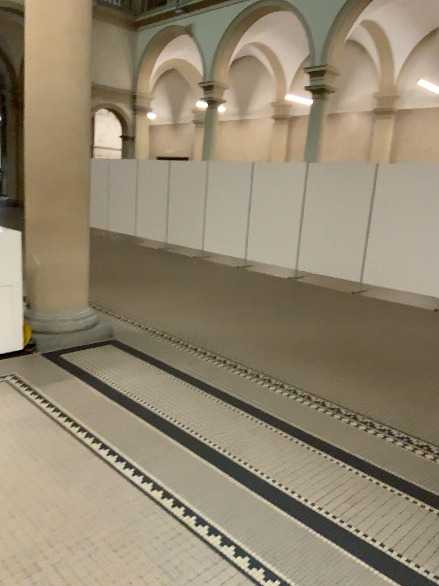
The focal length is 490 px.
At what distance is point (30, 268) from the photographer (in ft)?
13.5

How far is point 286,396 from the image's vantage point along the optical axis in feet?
11.8

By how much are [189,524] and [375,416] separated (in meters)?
1.67

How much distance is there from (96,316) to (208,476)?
2.58 meters

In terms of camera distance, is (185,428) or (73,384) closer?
(185,428)

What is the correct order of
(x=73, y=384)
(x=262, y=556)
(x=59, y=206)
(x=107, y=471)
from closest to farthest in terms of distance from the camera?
1. (x=262, y=556)
2. (x=107, y=471)
3. (x=73, y=384)
4. (x=59, y=206)

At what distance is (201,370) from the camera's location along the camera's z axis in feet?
13.0

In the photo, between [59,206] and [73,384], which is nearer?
[73,384]

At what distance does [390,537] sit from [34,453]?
1.81 meters

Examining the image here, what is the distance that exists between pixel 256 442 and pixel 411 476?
861mm

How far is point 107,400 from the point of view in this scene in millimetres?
3264

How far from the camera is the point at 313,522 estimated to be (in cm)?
221

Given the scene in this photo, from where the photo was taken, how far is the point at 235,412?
3.25 m

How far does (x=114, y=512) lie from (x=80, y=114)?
308 centimetres

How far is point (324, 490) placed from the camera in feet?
8.07

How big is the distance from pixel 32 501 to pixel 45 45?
3312mm

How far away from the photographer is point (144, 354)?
419cm

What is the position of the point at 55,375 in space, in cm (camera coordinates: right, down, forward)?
(-122, 62, 361)

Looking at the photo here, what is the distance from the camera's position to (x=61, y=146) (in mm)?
3977

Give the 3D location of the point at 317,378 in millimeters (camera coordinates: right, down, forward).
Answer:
(791, 701, 3975)

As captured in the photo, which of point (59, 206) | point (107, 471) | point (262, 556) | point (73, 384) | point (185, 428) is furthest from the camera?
point (59, 206)

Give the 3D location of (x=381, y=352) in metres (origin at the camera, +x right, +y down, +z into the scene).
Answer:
(1.52, 0.58, 4.62)
